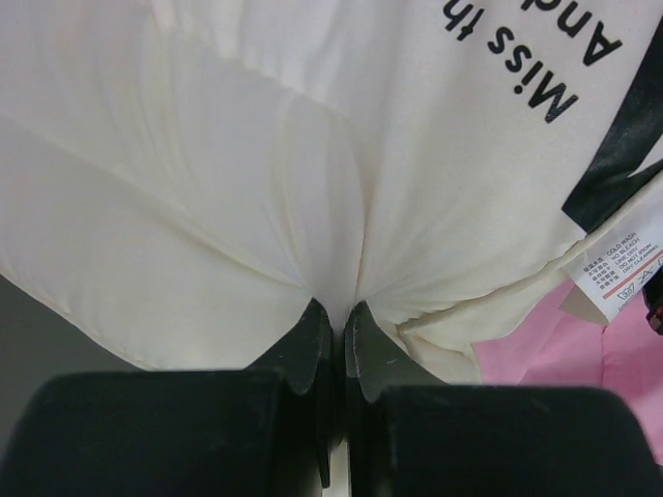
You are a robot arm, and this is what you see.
Query: How far is pixel (261,411) away from the pillowcase at (565,357), in mm?
Result: 365
Query: Check whether the distance from the camera to the pillowcase at (565,357) is below 530 millimetres.
Result: Yes
Query: Estimate the camera's range to pixel (55,191). Report lengths in mm.
Result: 265
Query: I'm wondering how far pixel (31,100) is from pixel (585,356). Report lengths in mm.
Result: 451
Query: What's the z-distance of pixel (146,380) from the camera, in mm?
Result: 34
